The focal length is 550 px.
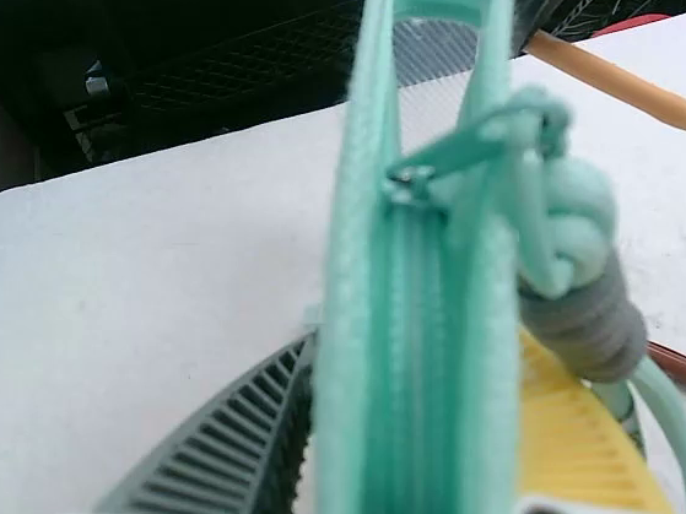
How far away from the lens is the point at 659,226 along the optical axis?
0.344 metres

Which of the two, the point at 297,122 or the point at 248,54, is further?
the point at 248,54

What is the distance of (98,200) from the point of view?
425 millimetres

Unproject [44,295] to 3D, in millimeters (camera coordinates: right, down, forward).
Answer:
(-188, 24, 357)

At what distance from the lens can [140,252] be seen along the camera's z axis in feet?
1.242

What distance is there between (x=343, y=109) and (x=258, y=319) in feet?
0.779

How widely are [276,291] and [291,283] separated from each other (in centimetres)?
1.0

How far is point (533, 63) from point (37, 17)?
3.716 feet

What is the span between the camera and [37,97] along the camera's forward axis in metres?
1.333

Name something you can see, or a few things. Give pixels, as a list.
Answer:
- dark mesh grille (248, 58)

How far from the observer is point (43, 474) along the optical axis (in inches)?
10.57

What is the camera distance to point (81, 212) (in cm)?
41.7

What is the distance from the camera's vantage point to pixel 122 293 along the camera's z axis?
35.2 centimetres

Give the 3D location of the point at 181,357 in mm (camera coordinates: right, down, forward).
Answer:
(-89, 55, 310)

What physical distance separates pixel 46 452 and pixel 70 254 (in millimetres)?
150

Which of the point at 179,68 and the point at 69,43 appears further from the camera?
the point at 69,43

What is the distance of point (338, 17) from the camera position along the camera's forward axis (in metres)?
0.746

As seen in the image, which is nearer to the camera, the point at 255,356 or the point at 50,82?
the point at 255,356
